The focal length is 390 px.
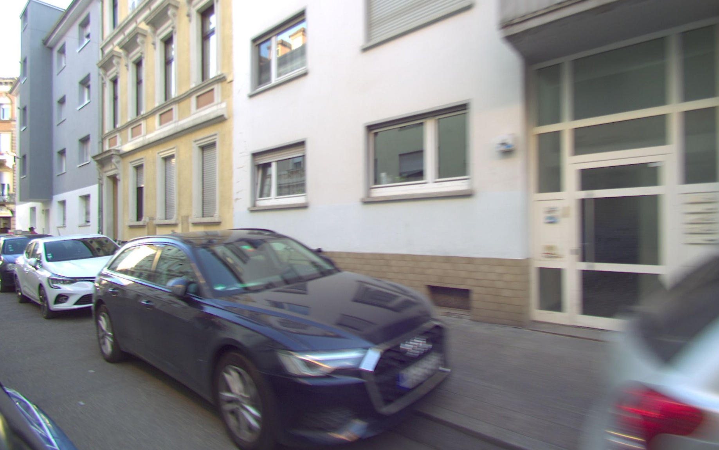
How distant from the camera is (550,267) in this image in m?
5.36

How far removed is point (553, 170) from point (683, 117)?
1425 millimetres

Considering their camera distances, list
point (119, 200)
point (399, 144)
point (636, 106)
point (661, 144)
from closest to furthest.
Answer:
point (661, 144) < point (636, 106) < point (399, 144) < point (119, 200)

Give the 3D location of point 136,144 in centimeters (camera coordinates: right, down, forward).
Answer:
(-805, -280, 1393)

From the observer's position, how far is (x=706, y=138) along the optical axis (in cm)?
483

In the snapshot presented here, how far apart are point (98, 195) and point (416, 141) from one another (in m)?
14.2

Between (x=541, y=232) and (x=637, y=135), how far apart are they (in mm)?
1577

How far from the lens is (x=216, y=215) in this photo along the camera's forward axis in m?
10.4

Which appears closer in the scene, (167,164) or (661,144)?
(661,144)

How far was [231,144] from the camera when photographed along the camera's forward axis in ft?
32.6

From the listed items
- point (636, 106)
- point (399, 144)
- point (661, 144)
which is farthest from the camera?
point (399, 144)

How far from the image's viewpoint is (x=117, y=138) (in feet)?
50.1

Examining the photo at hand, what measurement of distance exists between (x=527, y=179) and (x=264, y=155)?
6041mm

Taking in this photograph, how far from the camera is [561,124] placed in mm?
5278

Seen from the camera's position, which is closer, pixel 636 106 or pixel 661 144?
pixel 661 144

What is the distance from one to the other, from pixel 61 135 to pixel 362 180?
21457 mm

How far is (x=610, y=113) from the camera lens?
5.02m

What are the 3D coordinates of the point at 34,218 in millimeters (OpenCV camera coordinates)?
(-21765, -444, 25661)

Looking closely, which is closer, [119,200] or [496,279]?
[496,279]

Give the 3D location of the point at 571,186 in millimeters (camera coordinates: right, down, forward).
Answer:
(2789, -495, 5205)

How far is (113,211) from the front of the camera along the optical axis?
1618 cm

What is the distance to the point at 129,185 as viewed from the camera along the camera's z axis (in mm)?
14388

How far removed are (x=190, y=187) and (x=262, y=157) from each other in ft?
11.2
